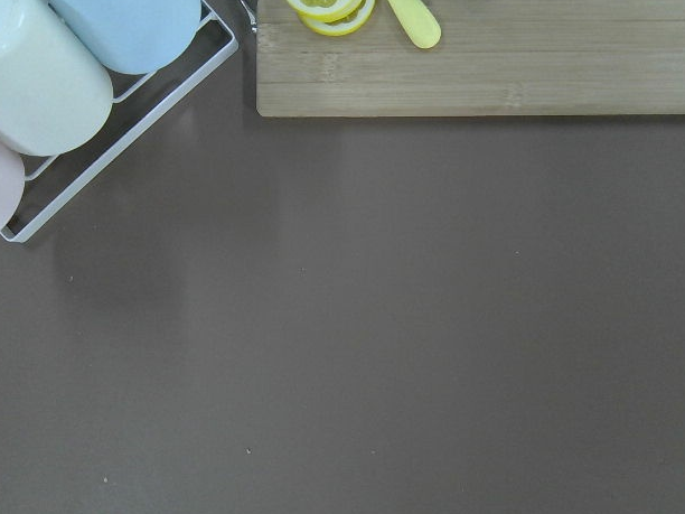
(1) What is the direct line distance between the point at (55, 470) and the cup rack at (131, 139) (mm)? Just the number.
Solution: 259
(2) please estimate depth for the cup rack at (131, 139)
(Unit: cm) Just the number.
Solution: 39.7
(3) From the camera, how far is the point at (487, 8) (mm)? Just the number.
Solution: 382
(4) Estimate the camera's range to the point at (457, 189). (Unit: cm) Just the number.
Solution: 39.2
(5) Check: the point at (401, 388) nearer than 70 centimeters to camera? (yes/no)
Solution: Yes.
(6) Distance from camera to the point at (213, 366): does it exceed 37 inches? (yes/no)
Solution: No.
